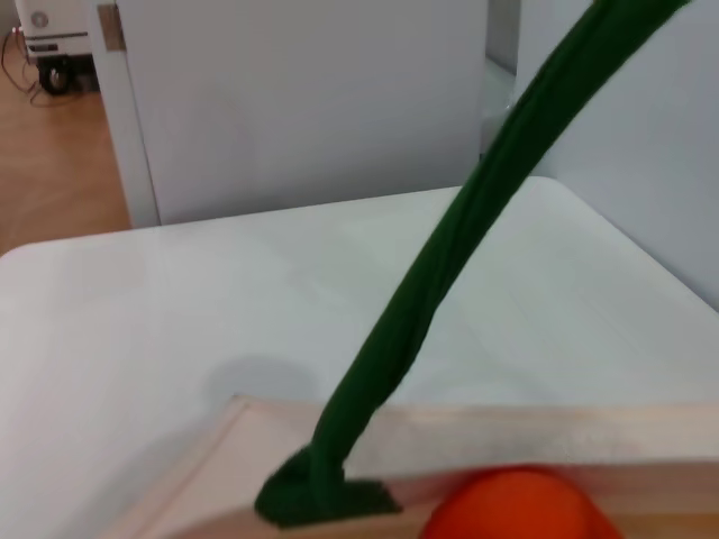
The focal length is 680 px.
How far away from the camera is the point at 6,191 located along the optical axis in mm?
2061

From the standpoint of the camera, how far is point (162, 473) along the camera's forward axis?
0.41m

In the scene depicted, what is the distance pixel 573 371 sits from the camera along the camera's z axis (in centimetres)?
46.6

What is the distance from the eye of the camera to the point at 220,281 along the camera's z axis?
0.59 m

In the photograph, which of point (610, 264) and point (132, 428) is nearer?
point (132, 428)

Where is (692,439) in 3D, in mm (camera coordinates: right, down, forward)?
(191, 99, 403)

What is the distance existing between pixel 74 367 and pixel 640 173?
1.548ft

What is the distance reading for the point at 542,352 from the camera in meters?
0.48

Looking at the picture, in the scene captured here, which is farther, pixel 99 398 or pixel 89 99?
pixel 89 99

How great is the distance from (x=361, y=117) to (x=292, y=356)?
34.7cm

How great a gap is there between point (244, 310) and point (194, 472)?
170 millimetres

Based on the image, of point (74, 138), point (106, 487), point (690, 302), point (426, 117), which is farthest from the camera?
point (74, 138)

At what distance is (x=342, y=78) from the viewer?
28.34 inches

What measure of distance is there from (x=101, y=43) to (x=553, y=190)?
0.46m

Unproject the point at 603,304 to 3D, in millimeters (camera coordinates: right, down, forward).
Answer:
(183, 26, 529)

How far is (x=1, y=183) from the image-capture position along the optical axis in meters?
2.12

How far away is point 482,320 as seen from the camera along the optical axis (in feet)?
1.71
